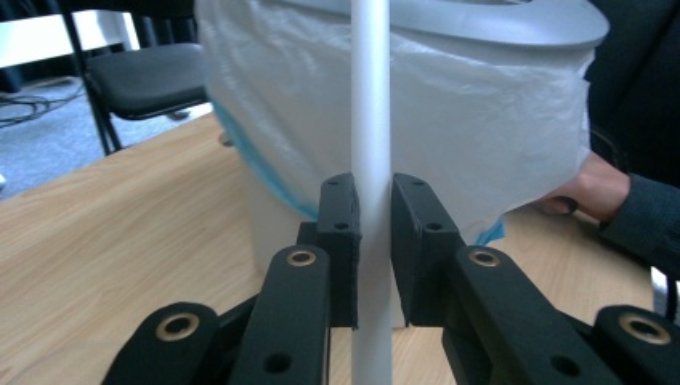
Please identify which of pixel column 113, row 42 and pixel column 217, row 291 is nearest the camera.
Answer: Pixel column 217, row 291.
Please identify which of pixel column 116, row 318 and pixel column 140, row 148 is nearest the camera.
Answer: Pixel column 116, row 318.
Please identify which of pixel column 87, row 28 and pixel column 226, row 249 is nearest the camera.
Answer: Pixel column 226, row 249.
